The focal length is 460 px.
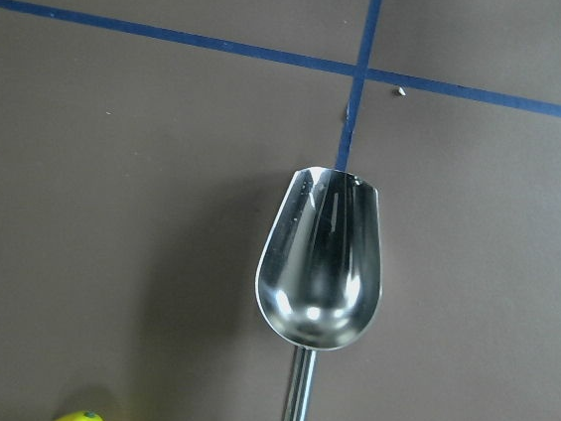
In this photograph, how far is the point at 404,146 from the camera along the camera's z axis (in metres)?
0.406

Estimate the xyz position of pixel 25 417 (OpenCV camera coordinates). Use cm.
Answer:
(-22.6, 18.4, 40.6)

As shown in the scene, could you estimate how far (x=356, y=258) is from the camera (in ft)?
1.222

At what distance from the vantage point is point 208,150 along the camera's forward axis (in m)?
0.412

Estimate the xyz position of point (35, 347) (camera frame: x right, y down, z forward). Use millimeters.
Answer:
(-219, 122, 409)

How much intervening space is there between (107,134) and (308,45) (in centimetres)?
20.0

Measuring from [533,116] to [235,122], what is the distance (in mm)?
262

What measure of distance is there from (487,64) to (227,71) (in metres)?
0.231

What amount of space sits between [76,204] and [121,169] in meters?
0.051

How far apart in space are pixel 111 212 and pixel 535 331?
1.257 ft

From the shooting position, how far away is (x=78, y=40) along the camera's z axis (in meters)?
0.421

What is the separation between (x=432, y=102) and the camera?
1.335ft

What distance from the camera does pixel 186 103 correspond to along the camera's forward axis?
0.415 meters

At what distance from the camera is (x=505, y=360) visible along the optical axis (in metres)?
0.395

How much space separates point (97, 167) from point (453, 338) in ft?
1.141

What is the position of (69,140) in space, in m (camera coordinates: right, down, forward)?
(-0.194, -0.064, 0.417)

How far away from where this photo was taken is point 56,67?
1.381 ft

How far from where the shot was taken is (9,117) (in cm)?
42.0
